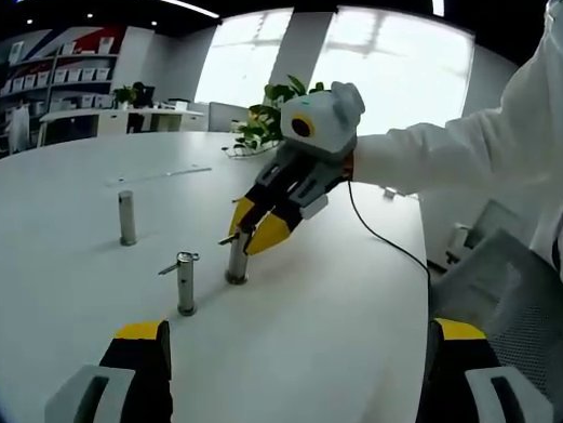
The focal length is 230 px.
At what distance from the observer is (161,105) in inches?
117.34

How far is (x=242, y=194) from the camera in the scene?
480 mm

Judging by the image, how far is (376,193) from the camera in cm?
86.3

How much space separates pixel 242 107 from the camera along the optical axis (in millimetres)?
1784

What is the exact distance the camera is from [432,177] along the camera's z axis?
0.839ft

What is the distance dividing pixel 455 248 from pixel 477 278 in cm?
154.2

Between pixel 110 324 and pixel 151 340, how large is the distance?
0.127 m

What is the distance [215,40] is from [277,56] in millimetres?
1770

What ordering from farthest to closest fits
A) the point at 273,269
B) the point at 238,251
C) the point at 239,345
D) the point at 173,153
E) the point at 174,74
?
the point at 174,74 > the point at 173,153 > the point at 273,269 > the point at 238,251 > the point at 239,345

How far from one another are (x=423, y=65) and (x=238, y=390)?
2789 millimetres

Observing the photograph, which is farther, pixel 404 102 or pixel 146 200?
pixel 404 102

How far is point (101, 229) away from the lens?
0.243 metres

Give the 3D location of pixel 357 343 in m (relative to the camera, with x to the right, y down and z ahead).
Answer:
(0.075, 0.133, 0.193)

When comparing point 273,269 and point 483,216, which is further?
point 483,216

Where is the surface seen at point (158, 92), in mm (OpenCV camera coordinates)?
(-2987, -2874, 4370)

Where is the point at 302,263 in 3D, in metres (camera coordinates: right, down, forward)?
(0.028, 0.070, 0.304)

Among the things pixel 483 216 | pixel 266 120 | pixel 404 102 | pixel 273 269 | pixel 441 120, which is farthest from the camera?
pixel 404 102

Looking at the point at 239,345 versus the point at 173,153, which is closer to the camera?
the point at 239,345

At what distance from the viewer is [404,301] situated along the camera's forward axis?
27.1cm

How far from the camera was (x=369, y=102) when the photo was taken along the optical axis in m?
2.167

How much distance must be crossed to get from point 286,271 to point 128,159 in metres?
0.539

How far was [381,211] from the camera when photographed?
0.649 meters

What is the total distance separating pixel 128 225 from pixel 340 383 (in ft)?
0.918
